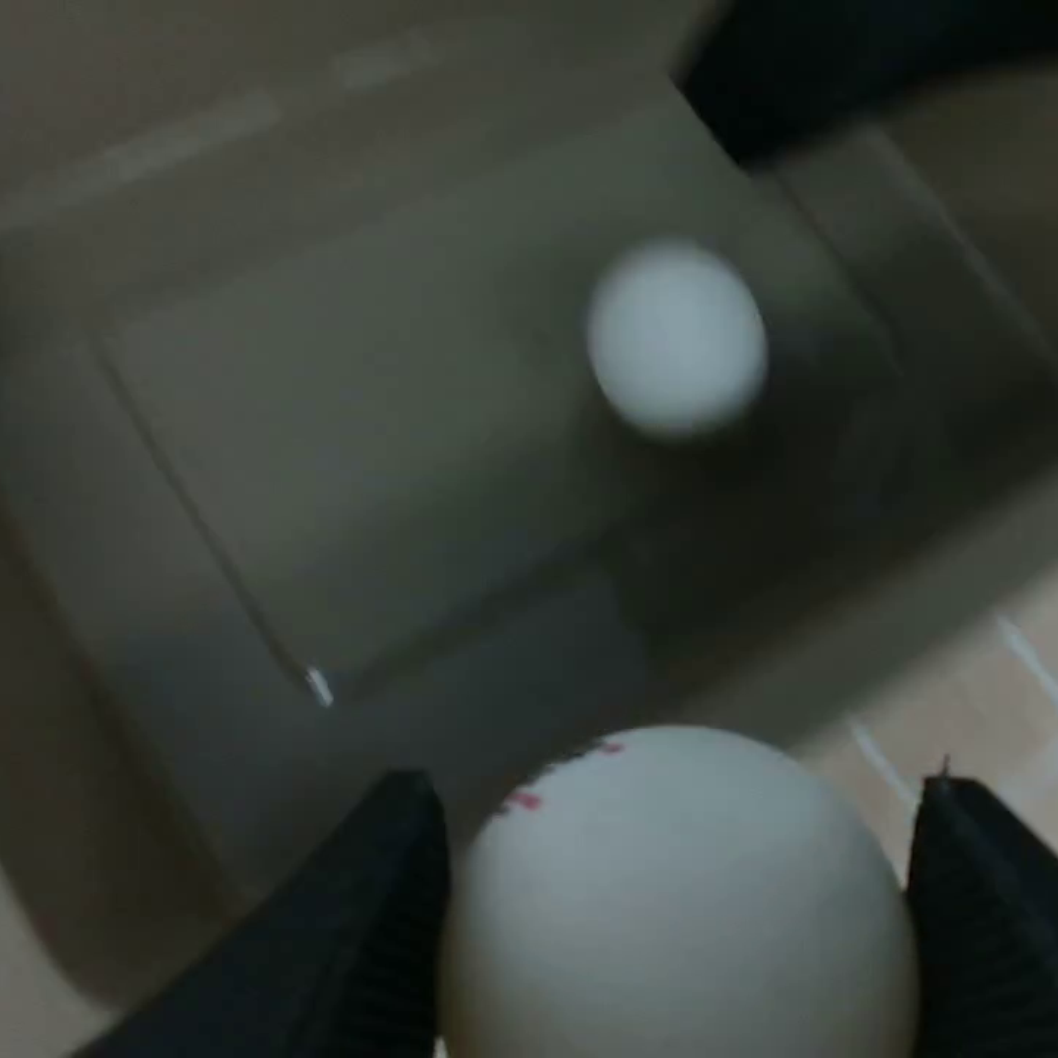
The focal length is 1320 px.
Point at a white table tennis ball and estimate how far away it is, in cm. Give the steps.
Position in the image: (681, 923)
Edges: (453, 892), (900, 892)
Size in the image = 900 - 453 = 447 px
Actual size: about 3.6 cm
Distance = focal length * actual size / size in the image = 1320 * 3.6 / 447 = 10.6 cm
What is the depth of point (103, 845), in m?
0.225
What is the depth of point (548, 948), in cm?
10.0
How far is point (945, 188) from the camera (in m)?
0.362
